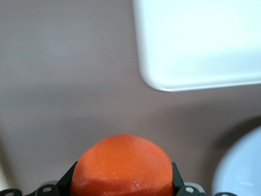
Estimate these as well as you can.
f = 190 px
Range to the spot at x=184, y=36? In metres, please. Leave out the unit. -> 0.251
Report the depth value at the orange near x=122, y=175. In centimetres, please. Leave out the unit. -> 10.9
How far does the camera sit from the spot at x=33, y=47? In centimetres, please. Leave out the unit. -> 28.8
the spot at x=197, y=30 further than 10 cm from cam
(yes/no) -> Yes
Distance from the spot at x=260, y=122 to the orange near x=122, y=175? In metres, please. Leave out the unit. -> 0.252
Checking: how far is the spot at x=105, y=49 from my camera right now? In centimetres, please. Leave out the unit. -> 27.4
